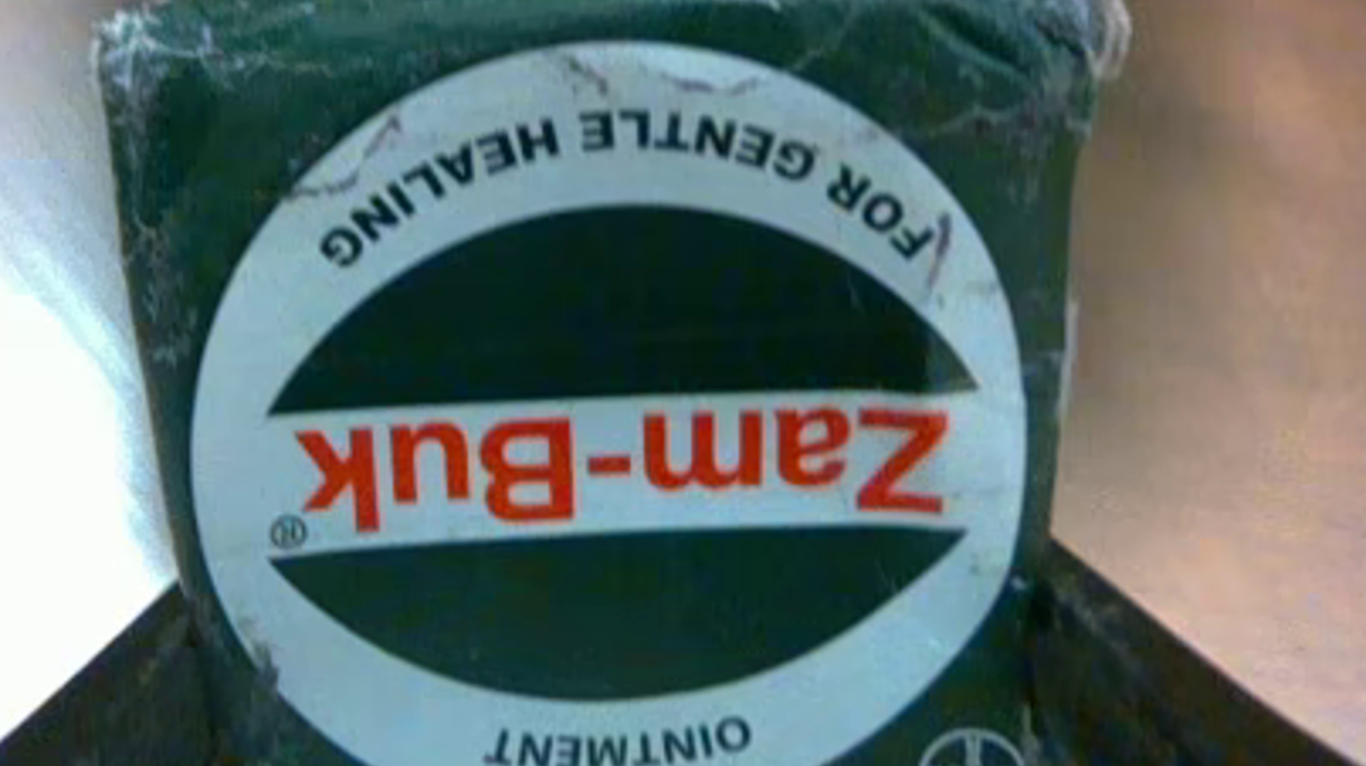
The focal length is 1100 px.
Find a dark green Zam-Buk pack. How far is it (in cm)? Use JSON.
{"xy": [598, 225], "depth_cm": 6.8}
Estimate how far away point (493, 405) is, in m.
0.07
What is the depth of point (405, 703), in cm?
7.1
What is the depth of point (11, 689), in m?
0.10
